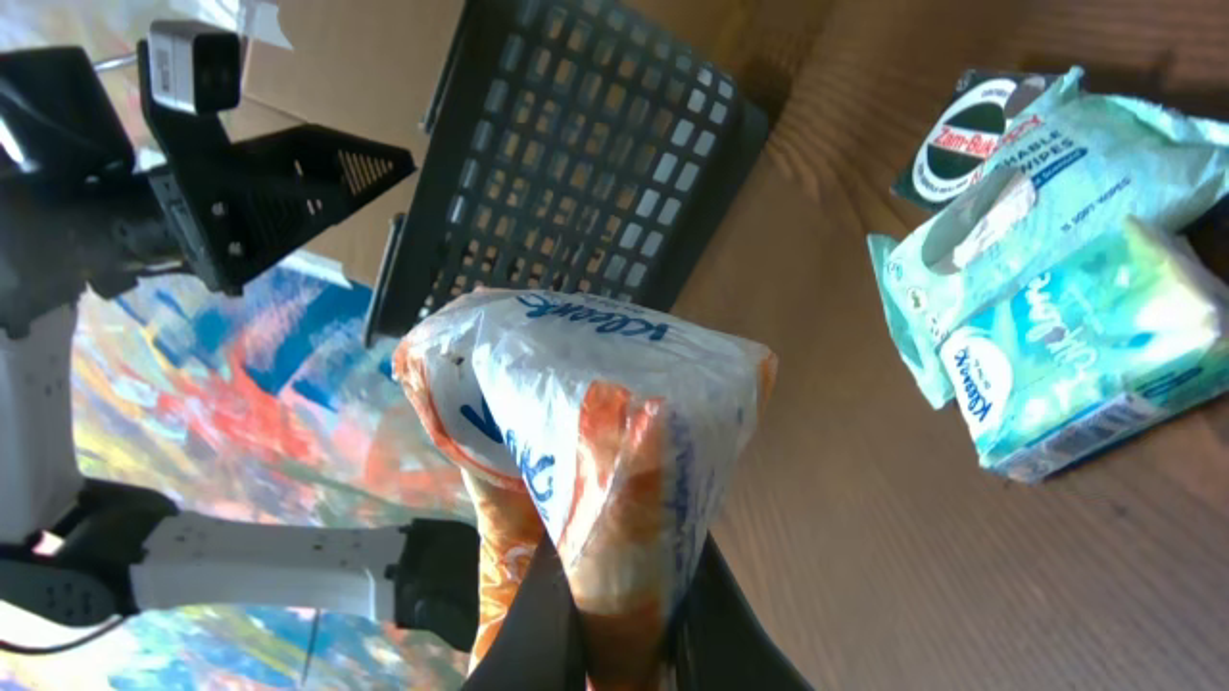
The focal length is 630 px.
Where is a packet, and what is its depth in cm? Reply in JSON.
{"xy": [1095, 354], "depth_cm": 17.5}
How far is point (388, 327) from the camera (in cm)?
63.4
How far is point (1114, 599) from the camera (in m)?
0.17
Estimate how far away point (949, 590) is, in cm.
22.5
